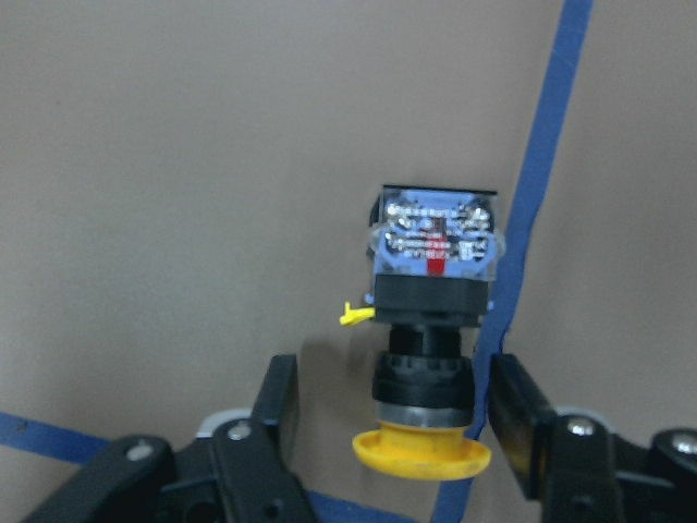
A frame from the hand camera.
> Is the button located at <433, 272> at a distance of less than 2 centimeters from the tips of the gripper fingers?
No.
